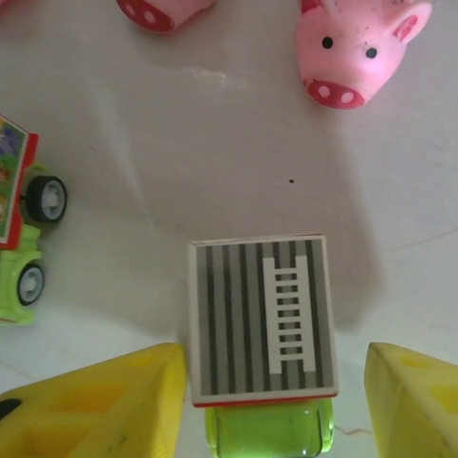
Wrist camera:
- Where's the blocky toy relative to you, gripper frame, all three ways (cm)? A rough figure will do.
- In gripper coordinates, the offset from the fingertips to the blocky toy is 0cm to the left, 3cm up and 2cm back.
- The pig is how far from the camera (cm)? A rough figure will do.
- The pig sits 9cm from the camera.
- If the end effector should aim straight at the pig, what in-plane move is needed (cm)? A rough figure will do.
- The planar move that aligns the end effector with the pig is 2cm to the right and 7cm up.
